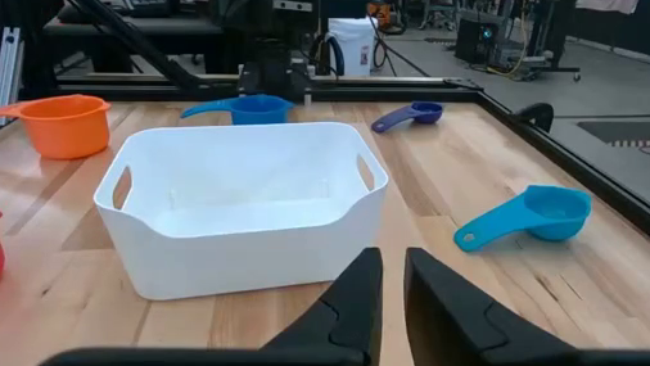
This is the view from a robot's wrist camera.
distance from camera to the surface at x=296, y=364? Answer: about 34 millimeters
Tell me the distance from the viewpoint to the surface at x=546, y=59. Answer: about 4592 millimeters
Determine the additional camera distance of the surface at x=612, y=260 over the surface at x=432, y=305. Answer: about 268 millimeters
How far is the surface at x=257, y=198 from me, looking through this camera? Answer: about 419 millimeters
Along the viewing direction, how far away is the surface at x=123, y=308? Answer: about 295 millimeters
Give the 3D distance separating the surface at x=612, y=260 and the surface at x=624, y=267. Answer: about 12 millimeters
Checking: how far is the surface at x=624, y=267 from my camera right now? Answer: about 338 millimeters
